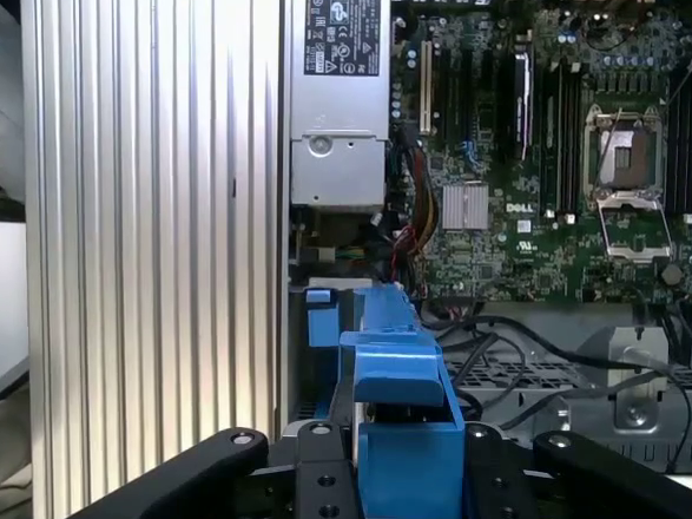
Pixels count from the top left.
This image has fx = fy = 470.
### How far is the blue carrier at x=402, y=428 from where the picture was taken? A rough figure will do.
It's about 4 in away.

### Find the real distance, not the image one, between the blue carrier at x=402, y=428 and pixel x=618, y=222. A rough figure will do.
They're about 18 in apart.

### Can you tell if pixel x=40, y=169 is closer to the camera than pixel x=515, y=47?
no

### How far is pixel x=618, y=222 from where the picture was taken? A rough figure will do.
18 in, roughly.

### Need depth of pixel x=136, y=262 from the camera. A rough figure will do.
Its depth is about 19 in.

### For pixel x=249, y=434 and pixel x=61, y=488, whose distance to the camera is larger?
Pixel x=61, y=488, by depth.

